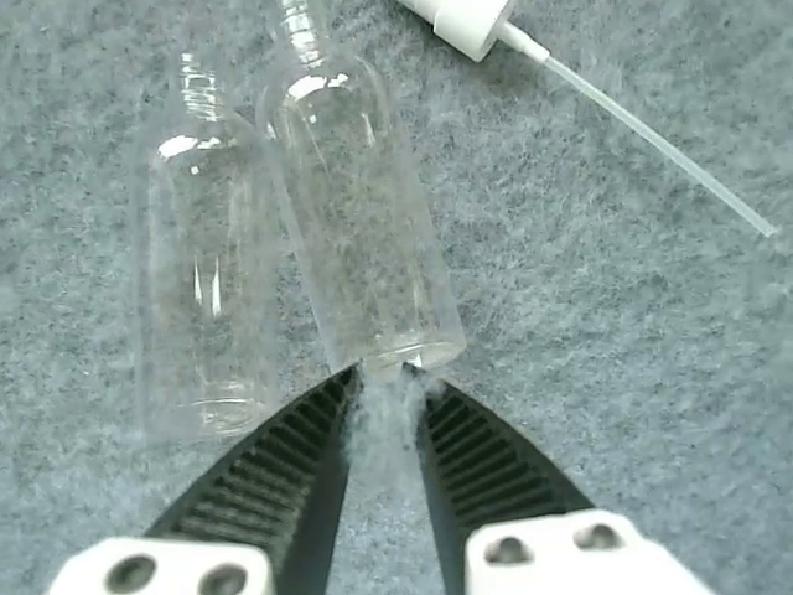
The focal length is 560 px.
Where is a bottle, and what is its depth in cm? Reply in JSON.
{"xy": [353, 205], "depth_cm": 18.6}
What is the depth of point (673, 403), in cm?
18.1
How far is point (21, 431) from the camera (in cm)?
20.5
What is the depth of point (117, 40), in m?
0.19
